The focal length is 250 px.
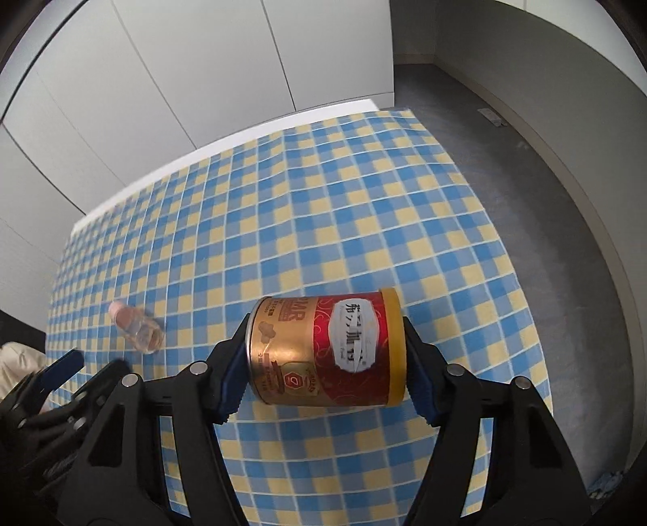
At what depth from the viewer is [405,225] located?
14.8 cm

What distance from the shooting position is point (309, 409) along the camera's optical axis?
11.3cm

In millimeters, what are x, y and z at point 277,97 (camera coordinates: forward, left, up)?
(833, 189, 631)

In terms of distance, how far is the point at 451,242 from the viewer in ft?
0.457

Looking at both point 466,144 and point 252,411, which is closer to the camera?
point 252,411

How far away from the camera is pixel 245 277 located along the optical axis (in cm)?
15.1

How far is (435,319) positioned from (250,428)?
0.117 m

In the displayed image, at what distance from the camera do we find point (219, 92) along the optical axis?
0.743 metres

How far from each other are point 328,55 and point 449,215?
0.916 metres

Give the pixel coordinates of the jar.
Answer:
(138, 326)

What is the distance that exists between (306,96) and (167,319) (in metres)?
0.990

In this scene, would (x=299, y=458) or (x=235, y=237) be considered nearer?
(x=299, y=458)

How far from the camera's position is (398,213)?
15.3 cm

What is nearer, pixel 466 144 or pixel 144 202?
pixel 144 202

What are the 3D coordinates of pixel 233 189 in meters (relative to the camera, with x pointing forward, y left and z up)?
(0.188, 0.074, 0.054)

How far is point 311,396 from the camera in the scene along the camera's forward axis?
8.8cm

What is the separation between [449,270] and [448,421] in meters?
0.096

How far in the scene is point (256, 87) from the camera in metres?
0.771
